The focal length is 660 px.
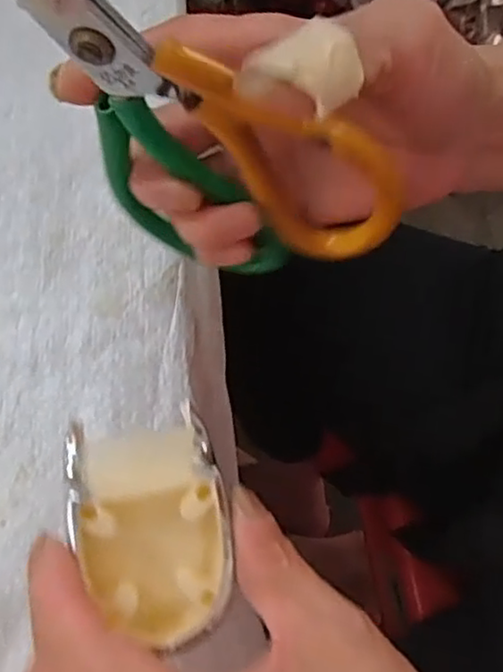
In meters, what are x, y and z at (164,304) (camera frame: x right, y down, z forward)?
(-0.037, -0.014, 0.280)

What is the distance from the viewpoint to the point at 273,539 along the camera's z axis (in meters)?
0.20

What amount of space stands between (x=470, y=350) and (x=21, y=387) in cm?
27.8

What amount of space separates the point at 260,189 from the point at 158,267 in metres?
0.08

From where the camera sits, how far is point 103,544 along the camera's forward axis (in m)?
0.19

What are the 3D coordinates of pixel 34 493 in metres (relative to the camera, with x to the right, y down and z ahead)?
(-0.085, 0.061, 0.255)

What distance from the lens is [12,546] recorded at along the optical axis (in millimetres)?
250

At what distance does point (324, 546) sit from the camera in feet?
2.31

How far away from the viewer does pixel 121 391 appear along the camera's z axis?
0.875 feet

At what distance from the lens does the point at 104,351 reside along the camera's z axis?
0.27m

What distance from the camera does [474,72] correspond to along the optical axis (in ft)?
0.65

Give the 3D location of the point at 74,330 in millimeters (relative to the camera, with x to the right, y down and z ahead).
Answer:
(-74, -3, 273)

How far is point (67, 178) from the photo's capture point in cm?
29.2

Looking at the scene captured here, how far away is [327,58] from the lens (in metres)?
0.17
